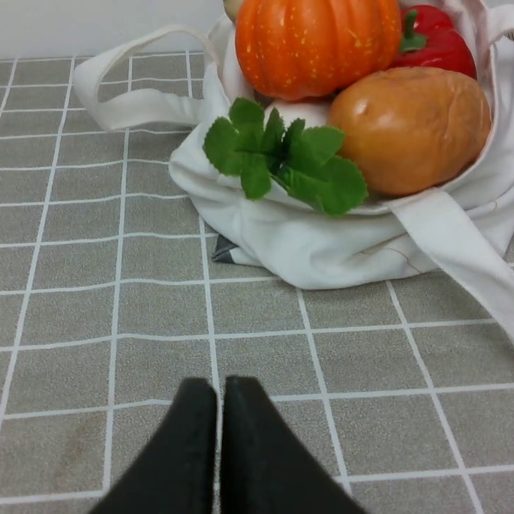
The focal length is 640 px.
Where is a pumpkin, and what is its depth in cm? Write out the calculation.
Location: (318, 43)
Endpoints: (235, 51), (400, 51)
Size in pixels = 400 - 235 = 165 px
Actual size ≈ 8.1 cm
Distance = focal length × actual size / size in pixels = 640 × 8.1 / 165 = 31.4 cm
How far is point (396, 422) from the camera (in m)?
0.276
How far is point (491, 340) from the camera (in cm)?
30.8
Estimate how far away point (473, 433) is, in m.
0.271
